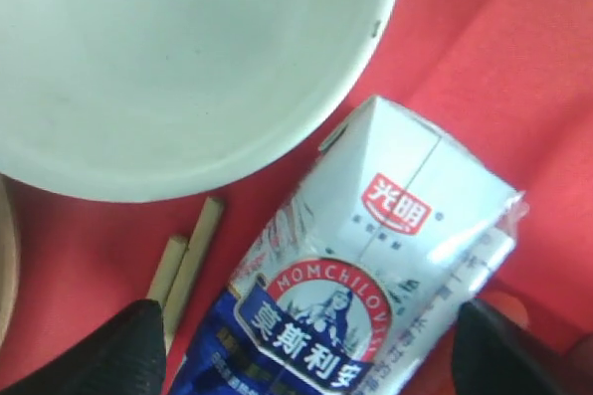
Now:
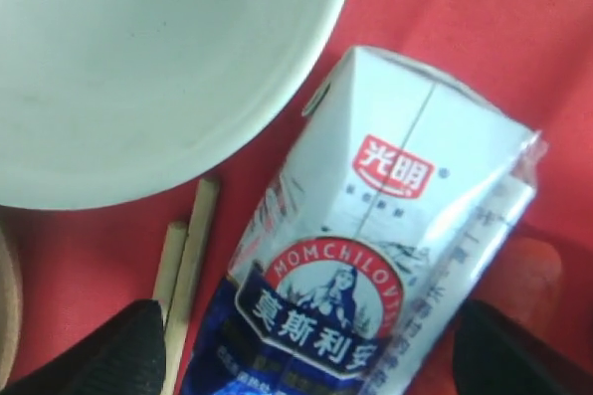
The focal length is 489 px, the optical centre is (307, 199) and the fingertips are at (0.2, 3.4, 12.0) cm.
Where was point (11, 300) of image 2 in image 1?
[8, 279]
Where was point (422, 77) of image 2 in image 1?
[430, 130]
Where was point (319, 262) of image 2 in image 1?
[320, 281]
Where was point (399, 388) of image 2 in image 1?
out of view
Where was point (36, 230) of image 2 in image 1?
[40, 223]
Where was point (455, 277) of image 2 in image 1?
[438, 311]
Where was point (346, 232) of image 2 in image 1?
[348, 257]
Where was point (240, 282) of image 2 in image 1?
[241, 293]
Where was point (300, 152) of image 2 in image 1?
[315, 181]
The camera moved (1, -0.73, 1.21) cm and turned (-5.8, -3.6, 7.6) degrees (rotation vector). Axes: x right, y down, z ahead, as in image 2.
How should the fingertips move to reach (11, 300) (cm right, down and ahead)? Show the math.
Match in image 1: (8, 279)
Lens distortion: small
With the camera's turn undone = (8, 279) rotated by (5.8, 3.6, -7.6) degrees = (62, 262)
Shift in x = 62 - 11 = 51 px
Pixels from centre = 62 - 307 = -245 px
Depth = (focal length * move right - pixels from centre * move ahead) / shift = (489 * 1 - (-245) * 1.21) / 51 = (489 - (-296.45)) / 51 = 785.45 / 51 = 15.4 cm
Right of the camera = (x - centre x) * depth / focal length = (11 - 307) * 15.4 / 489 = -9.3 cm
Down from the camera = (y - centre y) * depth / focal length = (300 - 199) * 15.4 / 489 = 3.2 cm
Offset = (right, down, depth) - fingertips = (-9.3, 3.2, 15.4) - (0.2, 3.4, 12.0) = (-9.5, -0.2, 3.4) cm
If I closed now, would that point be between the fingertips? no
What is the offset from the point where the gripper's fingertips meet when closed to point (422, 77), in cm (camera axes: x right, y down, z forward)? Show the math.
Match in image 1: (430, 130)
Lens distortion: small
With the camera's turn undone = (430, 130) rotated by (5.8, 3.6, -7.6) degrees = (452, 58)
Shift in x = 452 - 422 = 30 px
Pixels from centre = 452 - 307 = 145 px
Depth = (focal length * move right - pixels from centre * move ahead) / shift = (489 * 1 - 145 * 1.21) / 30 = (489 - 175.45) / 30 = 313.55 / 30 = 10.5 cm
Right of the camera = (x - centre x) * depth / focal length = (422 - 307) * 10.5 / 489 = 2.5 cm
Down from the camera = (y - centre y) * depth / focal length = (77 - 199) * 10.5 / 489 = -2.6 cm
Offset = (right, down, depth) - fingertips = (2.5, -2.6, 10.5) - (0.2, 3.4, 12.0) = (2.3, -6.0, -1.5) cm
If I closed now, would that point be between the fingertips? no
